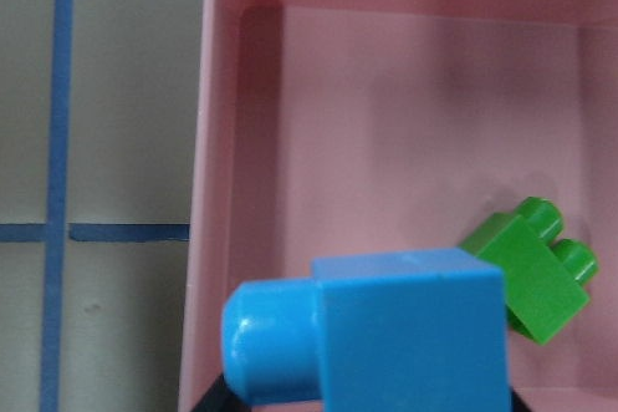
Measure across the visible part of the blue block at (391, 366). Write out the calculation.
Physical size ≈ 5.7 cm
Opposite edges: (225, 376), (505, 360)
Apparent size = √((505 - 225)² + (376 - 360)²) = 280 px
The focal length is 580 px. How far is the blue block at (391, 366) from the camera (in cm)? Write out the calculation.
Distance = focal length · physical size / apparent size = 580 · 5.7 / 280 = 11.8 cm
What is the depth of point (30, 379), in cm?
31.6
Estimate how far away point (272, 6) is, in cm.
33.1
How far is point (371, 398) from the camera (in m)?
0.113
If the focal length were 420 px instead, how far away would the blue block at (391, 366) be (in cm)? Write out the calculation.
Distance = focal length · physical size / apparent size = 420 · 5.7 / 280 = 8.6 cm
